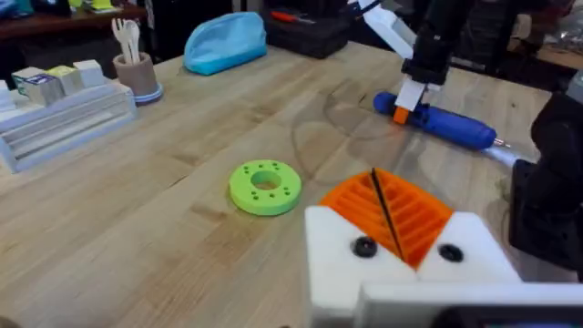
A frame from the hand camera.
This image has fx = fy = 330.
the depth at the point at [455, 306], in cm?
Its depth is about 8.7 cm.
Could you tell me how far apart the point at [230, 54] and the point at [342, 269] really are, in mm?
673 mm
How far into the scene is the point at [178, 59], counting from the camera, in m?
Maybe 0.742 m.
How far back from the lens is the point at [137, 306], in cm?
The depth is 29.0 cm.
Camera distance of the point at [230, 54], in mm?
705 mm.
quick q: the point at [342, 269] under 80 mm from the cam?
no
